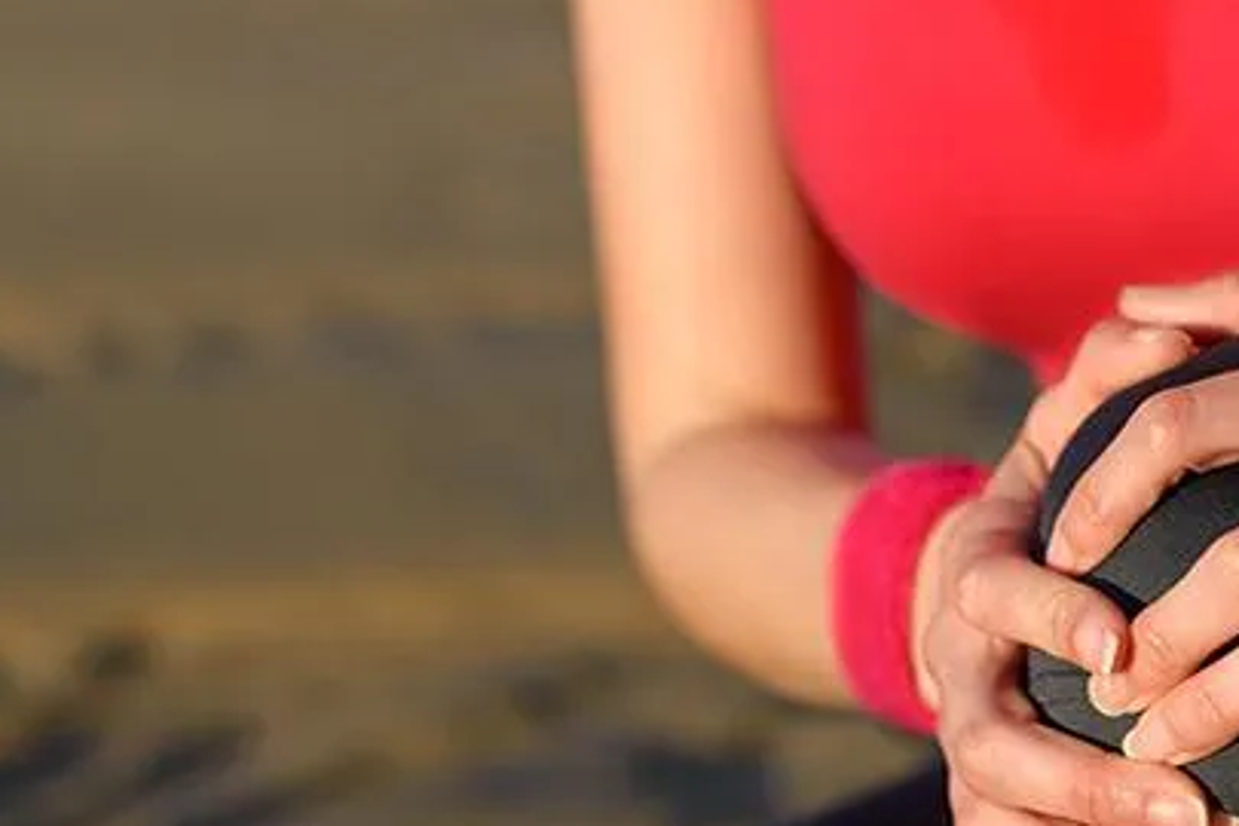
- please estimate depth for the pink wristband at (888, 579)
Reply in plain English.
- Along the camera's viewing axis, the pink wristband at (888, 579) is 1307 millimetres out.
